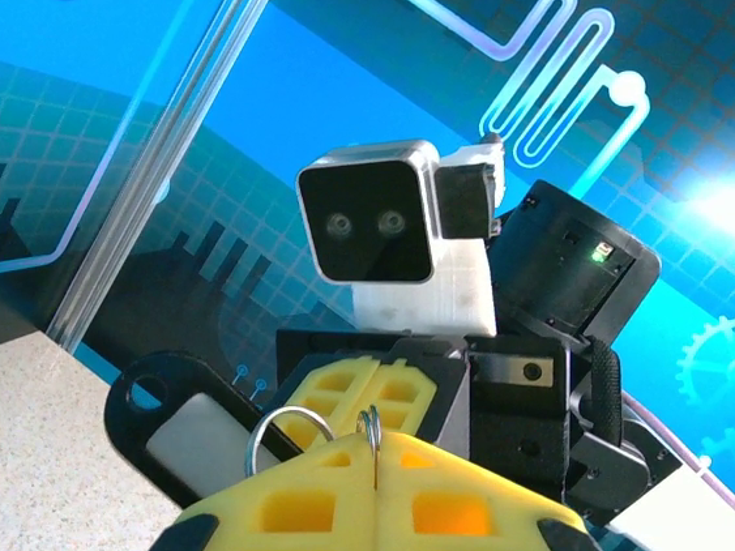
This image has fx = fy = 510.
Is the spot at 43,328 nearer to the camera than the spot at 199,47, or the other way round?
the spot at 199,47
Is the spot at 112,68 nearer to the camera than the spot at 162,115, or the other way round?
the spot at 112,68
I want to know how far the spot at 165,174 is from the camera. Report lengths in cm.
73.3 cm
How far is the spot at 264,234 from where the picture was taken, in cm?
73.4 cm
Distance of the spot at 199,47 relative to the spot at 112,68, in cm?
13.6 cm
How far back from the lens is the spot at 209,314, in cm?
77.7 cm
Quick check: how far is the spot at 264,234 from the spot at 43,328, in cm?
38.3 cm
